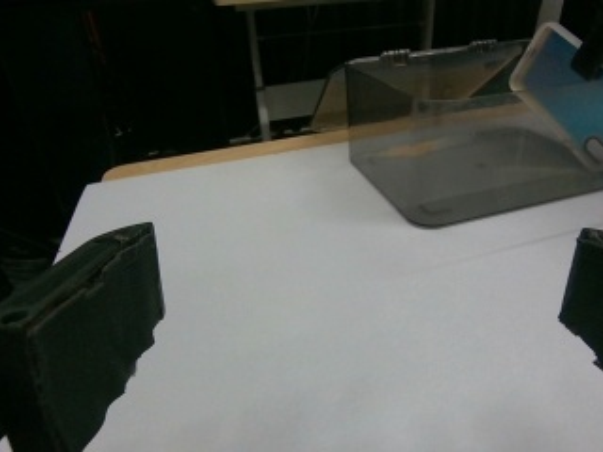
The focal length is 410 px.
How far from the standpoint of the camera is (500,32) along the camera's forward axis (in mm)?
1760

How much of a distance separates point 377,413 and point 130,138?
6.095 feet

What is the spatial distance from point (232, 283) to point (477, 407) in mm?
165

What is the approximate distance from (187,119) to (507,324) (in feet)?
5.812

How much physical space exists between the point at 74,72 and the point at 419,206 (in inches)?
54.00

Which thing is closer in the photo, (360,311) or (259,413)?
(259,413)

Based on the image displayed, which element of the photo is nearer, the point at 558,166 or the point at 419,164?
the point at 419,164

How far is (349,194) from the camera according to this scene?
0.371 metres

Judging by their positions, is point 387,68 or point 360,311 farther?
point 387,68

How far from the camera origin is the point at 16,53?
124.1 centimetres

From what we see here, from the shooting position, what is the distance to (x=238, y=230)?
1.100 ft

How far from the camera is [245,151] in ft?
1.717

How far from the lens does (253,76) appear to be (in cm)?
169.6

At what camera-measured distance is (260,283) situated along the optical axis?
0.903ft

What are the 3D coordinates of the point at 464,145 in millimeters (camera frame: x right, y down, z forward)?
(113, -56, 278)

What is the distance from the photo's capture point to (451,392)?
0.192 metres

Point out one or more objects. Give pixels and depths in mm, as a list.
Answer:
- phone (588, 102): 286 mm

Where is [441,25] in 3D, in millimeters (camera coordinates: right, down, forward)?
(610, -872, 1737)
